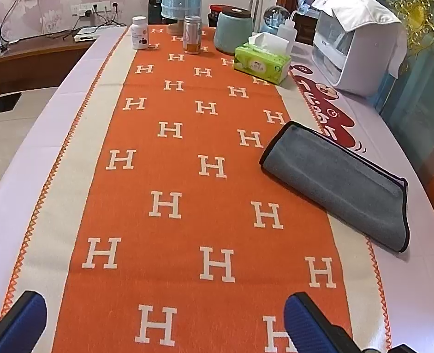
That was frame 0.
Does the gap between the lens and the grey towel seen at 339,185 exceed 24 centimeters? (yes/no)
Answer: yes
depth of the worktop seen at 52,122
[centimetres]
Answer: 49.9 centimeters
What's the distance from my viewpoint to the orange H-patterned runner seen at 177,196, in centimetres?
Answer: 41.0 centimeters
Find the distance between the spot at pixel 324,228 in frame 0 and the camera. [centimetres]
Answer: 40.9 centimeters
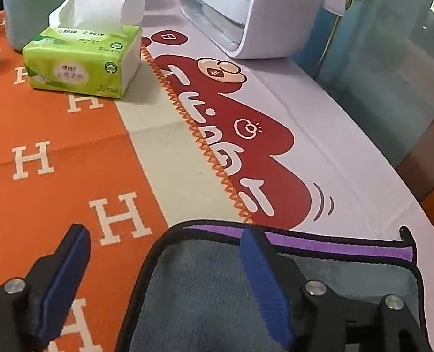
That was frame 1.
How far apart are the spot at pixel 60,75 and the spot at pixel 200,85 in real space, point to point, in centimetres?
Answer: 18.6 centimeters
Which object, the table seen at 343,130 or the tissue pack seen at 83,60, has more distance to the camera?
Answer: the table
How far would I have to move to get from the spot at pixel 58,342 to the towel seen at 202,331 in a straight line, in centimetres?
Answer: 10.4 centimeters
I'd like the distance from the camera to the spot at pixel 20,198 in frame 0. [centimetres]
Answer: 36.4 centimeters
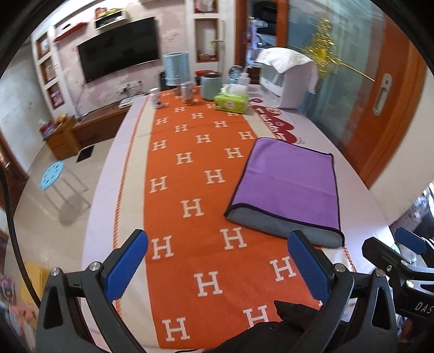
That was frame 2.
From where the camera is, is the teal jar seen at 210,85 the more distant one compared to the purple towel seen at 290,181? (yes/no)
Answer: yes
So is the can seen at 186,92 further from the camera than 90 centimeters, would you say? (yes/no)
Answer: no
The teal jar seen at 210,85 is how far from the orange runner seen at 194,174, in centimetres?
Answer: 49.5 centimeters
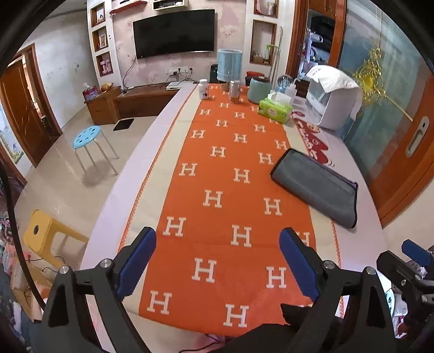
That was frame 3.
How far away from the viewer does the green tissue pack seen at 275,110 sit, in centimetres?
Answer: 61.7 centimeters
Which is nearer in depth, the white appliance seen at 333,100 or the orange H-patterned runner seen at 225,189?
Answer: the orange H-patterned runner
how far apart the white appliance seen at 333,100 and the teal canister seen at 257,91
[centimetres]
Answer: 36.3 centimeters
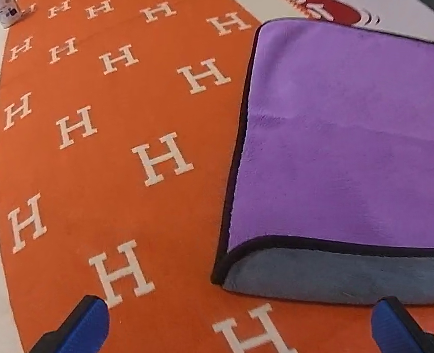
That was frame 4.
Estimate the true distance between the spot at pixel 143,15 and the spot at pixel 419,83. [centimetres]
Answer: 37.9 centimeters
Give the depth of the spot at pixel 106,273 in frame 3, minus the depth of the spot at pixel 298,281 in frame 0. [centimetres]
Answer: -28.3 centimeters
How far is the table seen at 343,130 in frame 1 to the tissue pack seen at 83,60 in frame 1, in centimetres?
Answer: 35.6 centimeters
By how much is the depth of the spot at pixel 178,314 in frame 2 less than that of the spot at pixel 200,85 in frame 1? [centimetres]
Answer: 15.3 centimeters
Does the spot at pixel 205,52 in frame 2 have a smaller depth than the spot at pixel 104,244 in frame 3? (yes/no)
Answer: no
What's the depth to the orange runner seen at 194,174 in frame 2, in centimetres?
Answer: 44.0 centimeters
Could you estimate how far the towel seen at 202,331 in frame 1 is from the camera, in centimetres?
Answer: 18.4 centimeters
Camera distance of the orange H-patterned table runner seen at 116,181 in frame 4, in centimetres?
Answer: 27.3 centimeters
